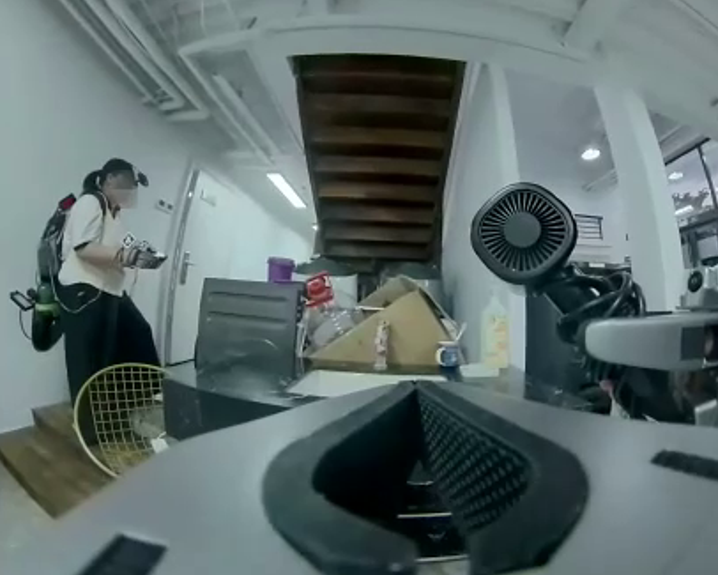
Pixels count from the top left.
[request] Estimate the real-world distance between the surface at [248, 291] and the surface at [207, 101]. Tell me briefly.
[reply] Looks like 6.4 feet.
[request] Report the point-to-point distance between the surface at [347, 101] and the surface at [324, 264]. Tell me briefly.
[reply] The distance is about 4.3 feet.
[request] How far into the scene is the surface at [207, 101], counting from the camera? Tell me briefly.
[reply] 6.3 feet.
